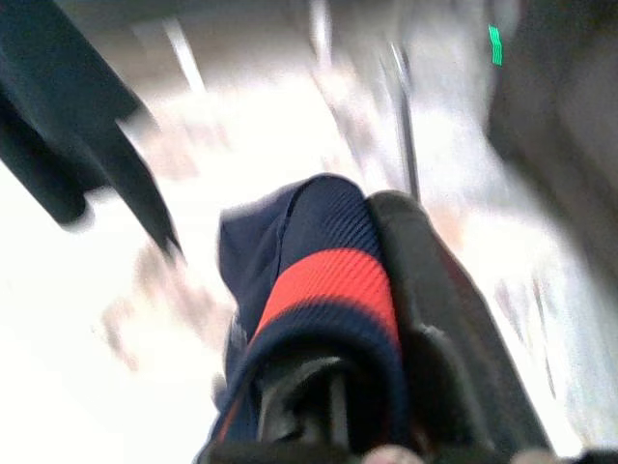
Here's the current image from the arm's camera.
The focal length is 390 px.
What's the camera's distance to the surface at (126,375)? Looks like 76.9 cm.
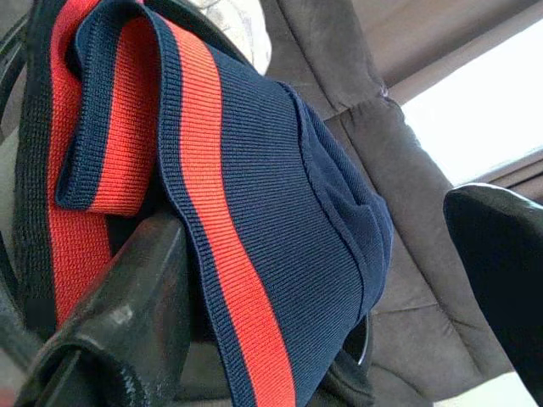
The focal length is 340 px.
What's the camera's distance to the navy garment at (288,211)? Looks like 11.0 cm.
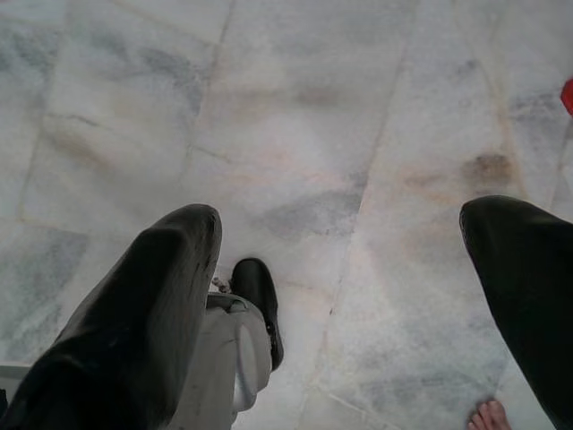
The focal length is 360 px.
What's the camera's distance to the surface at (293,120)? Looks like 64.5 cm.
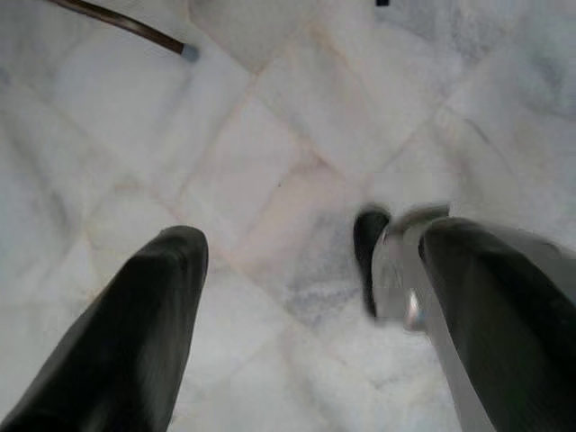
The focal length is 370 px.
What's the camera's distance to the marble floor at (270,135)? Looks like 63.5 cm.
